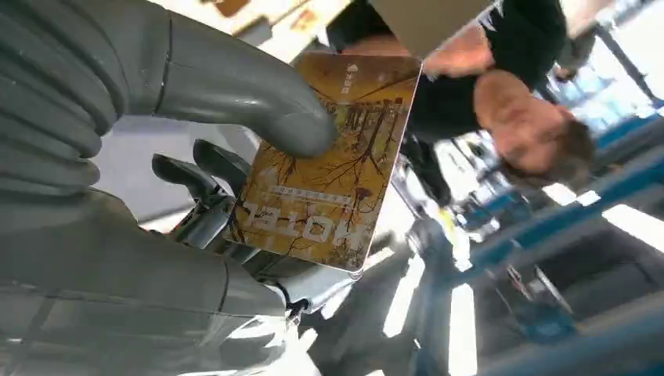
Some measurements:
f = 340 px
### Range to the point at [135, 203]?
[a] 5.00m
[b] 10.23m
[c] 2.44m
[c] 2.44m

